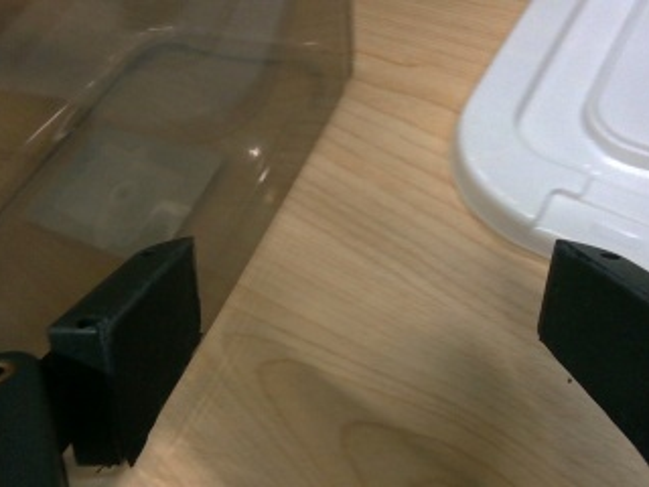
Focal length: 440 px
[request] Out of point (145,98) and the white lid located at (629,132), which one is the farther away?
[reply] That's point (145,98).
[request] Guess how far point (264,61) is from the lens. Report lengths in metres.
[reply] Its depth is about 0.199 metres.
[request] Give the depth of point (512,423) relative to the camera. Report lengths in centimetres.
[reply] 10.8 centimetres, roughly.
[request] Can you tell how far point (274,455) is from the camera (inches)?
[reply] Somewhere near 4.5 inches.
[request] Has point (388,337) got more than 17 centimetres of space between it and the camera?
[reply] No
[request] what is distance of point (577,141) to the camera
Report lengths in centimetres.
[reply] Approximately 13.8 centimetres.
